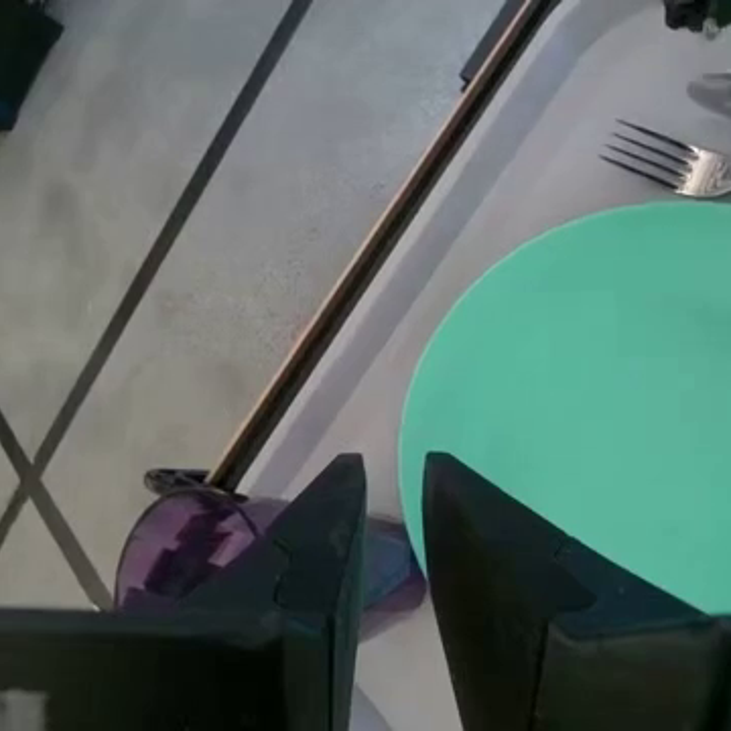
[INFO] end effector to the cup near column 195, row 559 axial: 14.7 centimetres
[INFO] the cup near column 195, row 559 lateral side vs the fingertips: left
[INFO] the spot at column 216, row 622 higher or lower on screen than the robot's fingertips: lower
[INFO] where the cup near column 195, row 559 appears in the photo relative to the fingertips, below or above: below
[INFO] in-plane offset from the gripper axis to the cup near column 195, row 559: left: 6.8 centimetres; down: 12.1 centimetres
